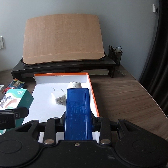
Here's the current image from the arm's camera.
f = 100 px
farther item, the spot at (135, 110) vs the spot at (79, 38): the spot at (79, 38)
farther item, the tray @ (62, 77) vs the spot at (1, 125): the tray @ (62, 77)
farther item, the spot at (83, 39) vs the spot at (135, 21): the spot at (135, 21)
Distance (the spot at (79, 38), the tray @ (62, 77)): 20.7 centimeters
